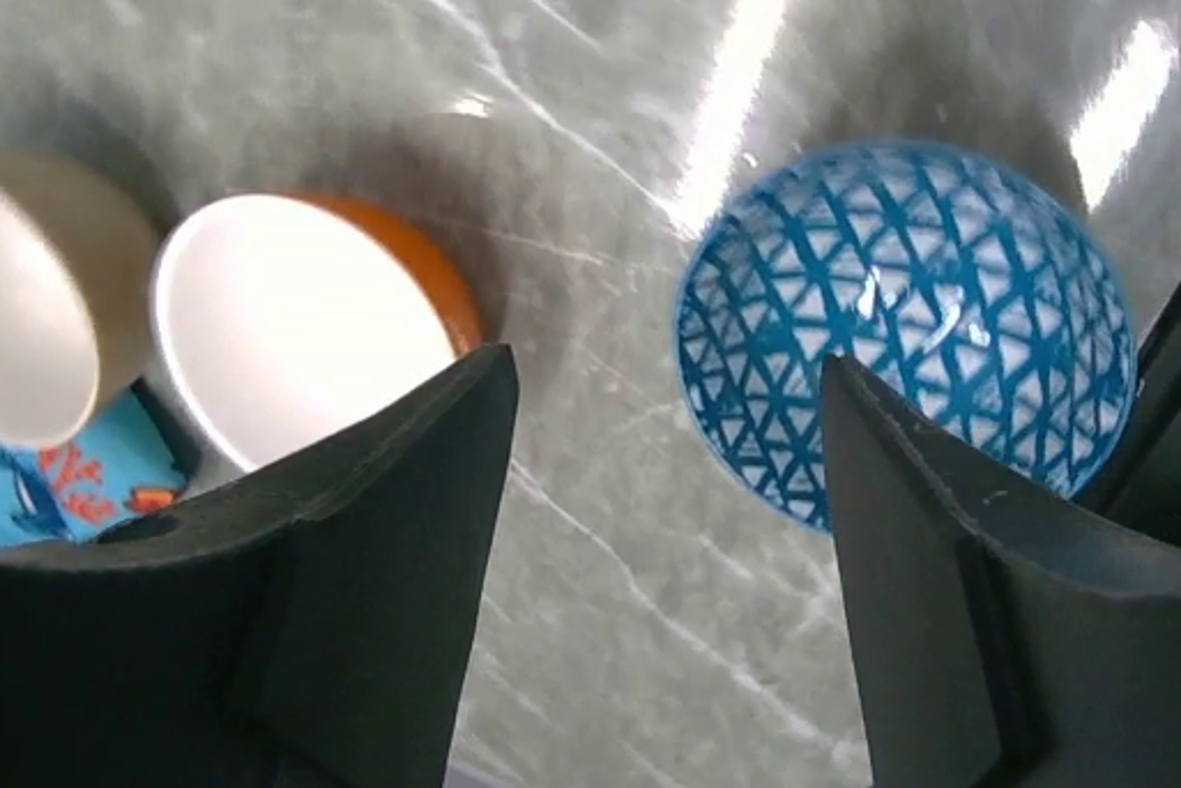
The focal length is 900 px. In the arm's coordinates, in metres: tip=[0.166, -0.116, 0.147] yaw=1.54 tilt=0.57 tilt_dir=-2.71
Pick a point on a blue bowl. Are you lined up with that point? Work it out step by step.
Blue bowl: at (912, 332)
Going straight down, the gripper lands at: (787, 198)
Error right in the image: about 0.035 m
Error up in the image: about -0.051 m
Image right, in the arm's axes = (cos(yaw), sin(yaw)) = (cos(1.54), sin(1.54)) = (0.031, 1.000)
Image up, in the arm's axes = (-sin(yaw), cos(yaw)) = (-1.000, 0.031)
Move = error right * image right + error up * image up = 0.035 * (0.031, 1.000) + (-0.051) * (-1.000, 0.031) = (0.052, 0.033) m
New position = tip + move = (0.166, -0.116) + (0.052, 0.033) = (0.218, -0.083) m
Distance to move = sqrt(0.052^2 + 0.033^2) = 0.062 m
Lined up (within 0.02 m)? 0.062 >= 0.02, so no
